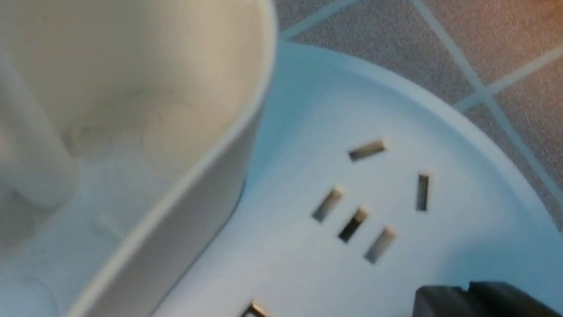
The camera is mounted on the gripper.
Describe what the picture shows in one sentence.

A wrist camera view of a pale round plate-like surface with several small dark and tan rectangular marks or pieces on it, a whitish open container at left and a dark gripper tip at the lower right.

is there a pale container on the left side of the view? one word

Yes

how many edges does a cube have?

12 edges

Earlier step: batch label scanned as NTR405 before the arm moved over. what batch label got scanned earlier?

The scanned batch label was NTR405.

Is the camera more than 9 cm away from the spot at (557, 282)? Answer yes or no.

yes

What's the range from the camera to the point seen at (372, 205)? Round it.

13 cm

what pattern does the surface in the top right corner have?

Speckled tiles with pale crossing lines

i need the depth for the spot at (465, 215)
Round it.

13 cm

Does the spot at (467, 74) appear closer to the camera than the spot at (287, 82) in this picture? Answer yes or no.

no

